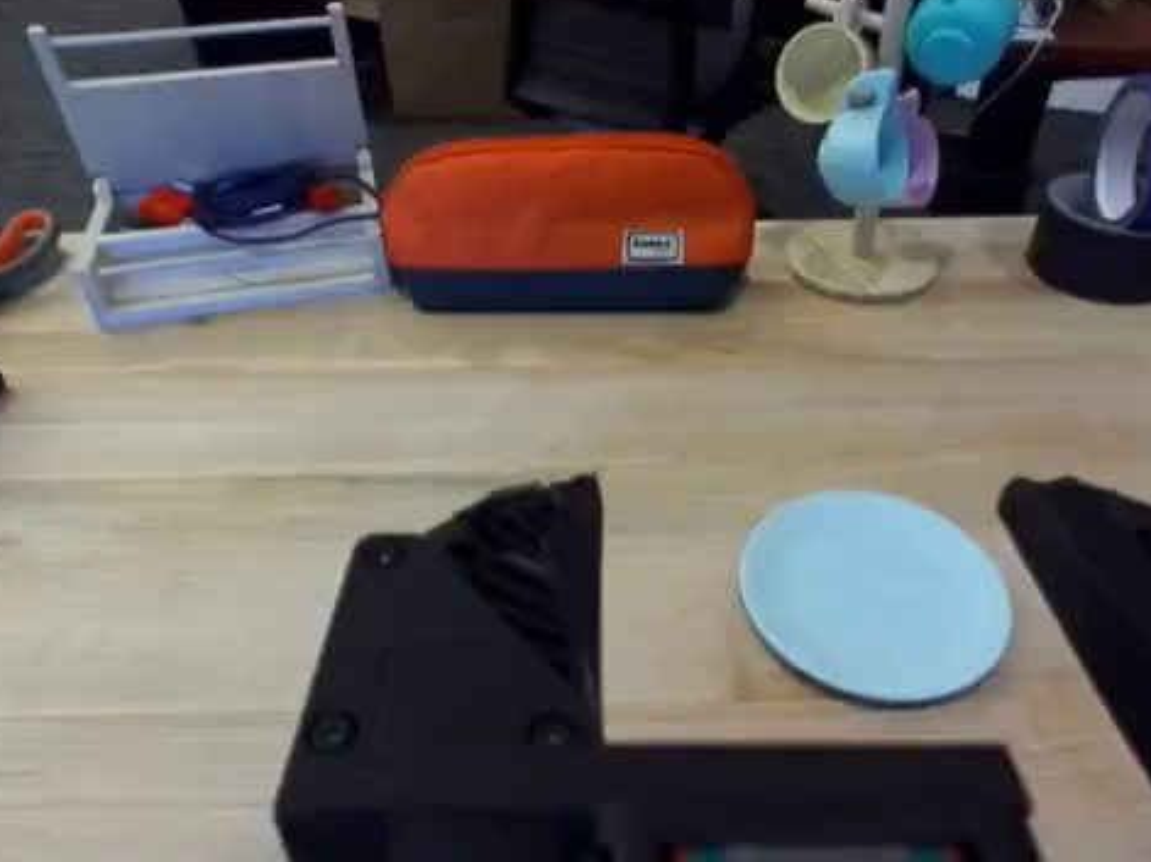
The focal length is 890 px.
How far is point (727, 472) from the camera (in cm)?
45.5
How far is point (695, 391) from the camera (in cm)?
50.6
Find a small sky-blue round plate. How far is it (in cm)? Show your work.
Position in the image: (878, 592)
Edges: (739, 598), (1010, 598)
Size in pixels = 1010 - 739 = 271 px
Real size ≈ 11.6 cm
Distance = focal length × real size / size in pixels = 890 × 11.6 / 271 = 38.1 cm
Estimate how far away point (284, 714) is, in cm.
35.4
